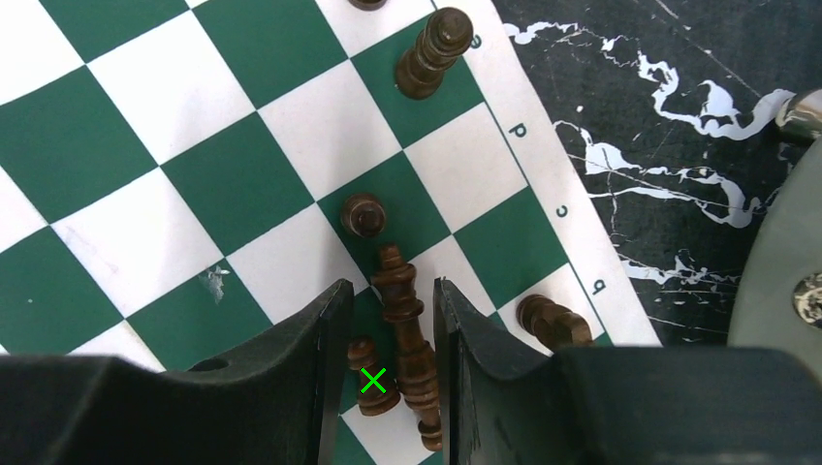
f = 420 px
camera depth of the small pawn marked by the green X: 15 centimetres
